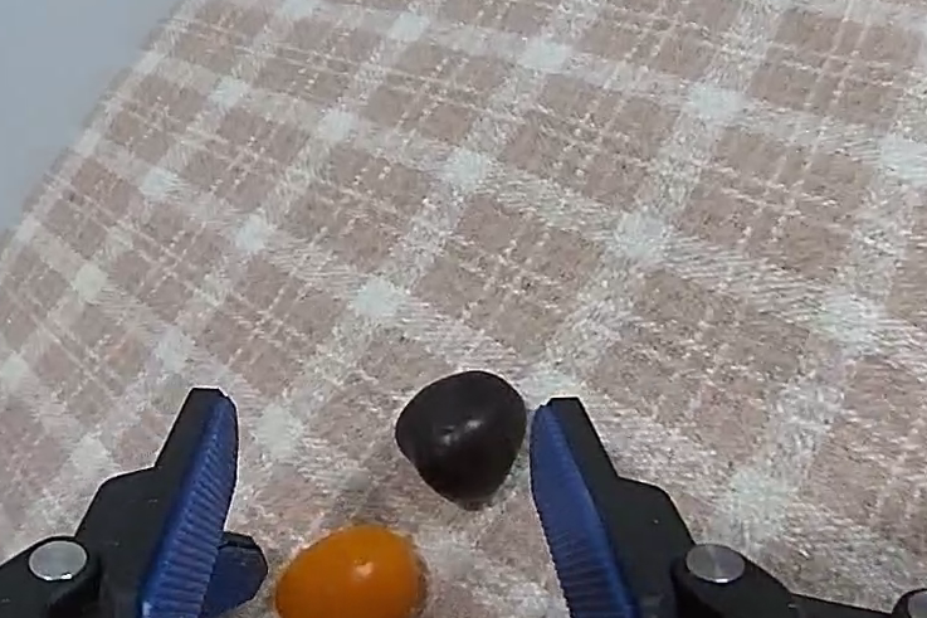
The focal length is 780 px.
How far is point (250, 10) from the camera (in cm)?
27.2
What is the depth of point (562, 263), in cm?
16.6
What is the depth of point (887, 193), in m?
0.135
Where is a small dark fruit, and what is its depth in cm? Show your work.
Pixel: (460, 433)
Edge pixels: (421, 479), (512, 387)
Span in the image = √((512 - 421)² + (479 - 387)²) = 129 px
Physical span ≈ 2.5 cm
Distance = focal length · physical span / span in the image = 780 · 2.5 / 129 = 15.1 cm
